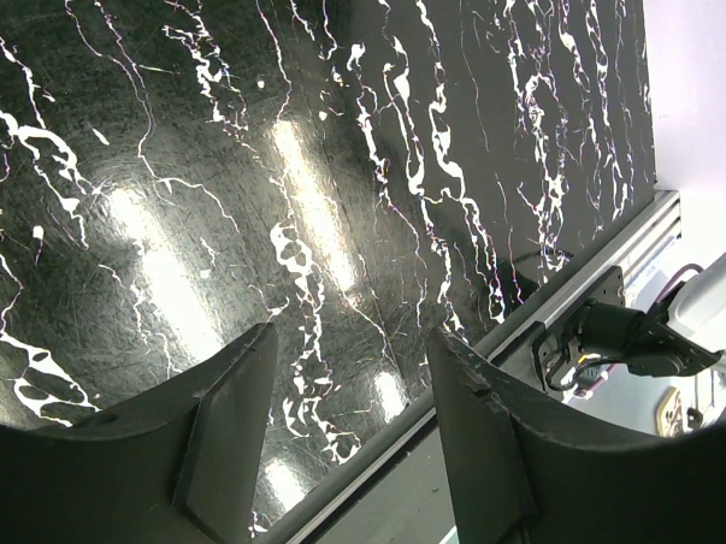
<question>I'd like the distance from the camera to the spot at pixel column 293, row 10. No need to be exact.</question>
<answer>Depth: 12 in.</answer>
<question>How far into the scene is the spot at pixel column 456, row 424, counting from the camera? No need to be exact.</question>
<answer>About 4 in.</answer>
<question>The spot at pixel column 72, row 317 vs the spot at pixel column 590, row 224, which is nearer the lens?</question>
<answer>The spot at pixel column 72, row 317 is the nearer one.</answer>
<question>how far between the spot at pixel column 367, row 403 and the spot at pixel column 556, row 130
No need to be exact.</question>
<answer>They're about 14 in apart.</answer>
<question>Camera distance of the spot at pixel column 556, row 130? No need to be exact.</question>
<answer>Approximately 20 in.</answer>
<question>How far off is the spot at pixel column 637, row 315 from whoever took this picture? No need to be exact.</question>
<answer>Looks like 21 in.</answer>
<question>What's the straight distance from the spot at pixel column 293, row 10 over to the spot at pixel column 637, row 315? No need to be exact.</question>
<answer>Roughly 18 in.</answer>
